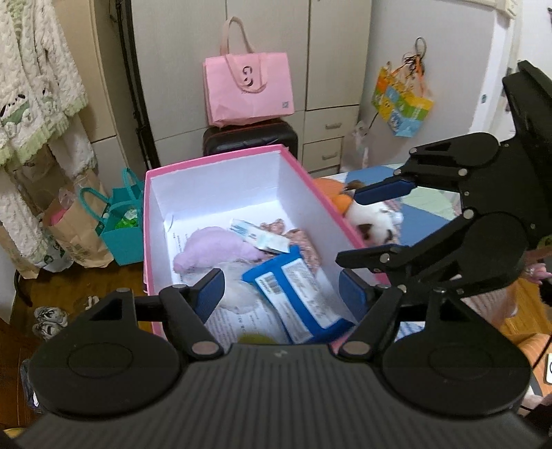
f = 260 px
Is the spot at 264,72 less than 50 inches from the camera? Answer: yes
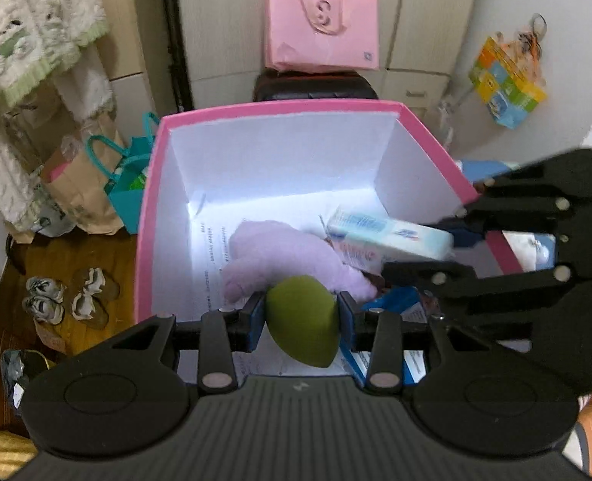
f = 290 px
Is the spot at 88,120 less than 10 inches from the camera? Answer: no
